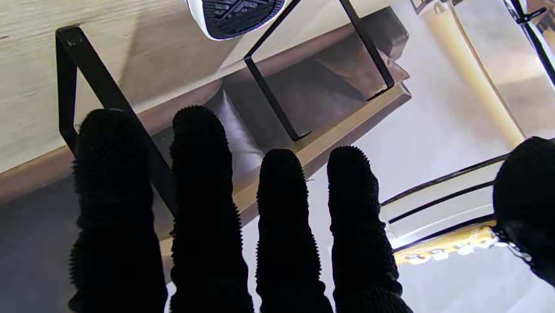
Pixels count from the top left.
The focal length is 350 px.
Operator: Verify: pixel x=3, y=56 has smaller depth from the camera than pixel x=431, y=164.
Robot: yes
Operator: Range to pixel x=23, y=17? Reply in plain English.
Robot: It's 194 mm away.
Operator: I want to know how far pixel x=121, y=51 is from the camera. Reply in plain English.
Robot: Around 296 mm.
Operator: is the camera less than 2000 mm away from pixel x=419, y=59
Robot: yes
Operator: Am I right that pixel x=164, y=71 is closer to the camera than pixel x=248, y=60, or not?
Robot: yes
